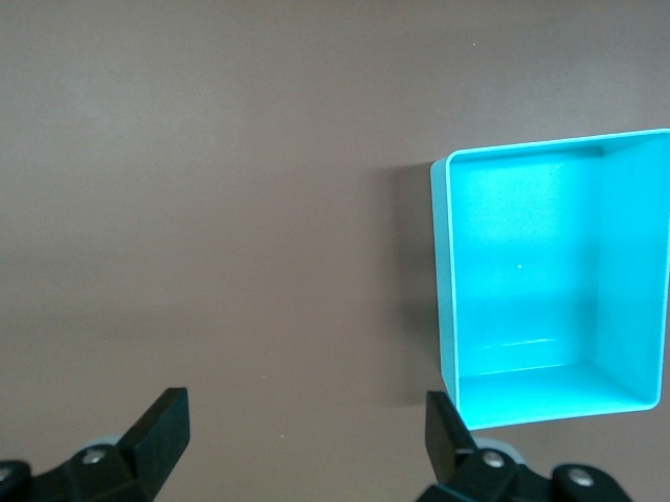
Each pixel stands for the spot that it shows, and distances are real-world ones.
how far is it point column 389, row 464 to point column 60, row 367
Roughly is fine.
~48cm
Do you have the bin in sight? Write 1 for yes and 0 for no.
1
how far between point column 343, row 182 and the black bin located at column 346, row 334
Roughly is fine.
not in this picture
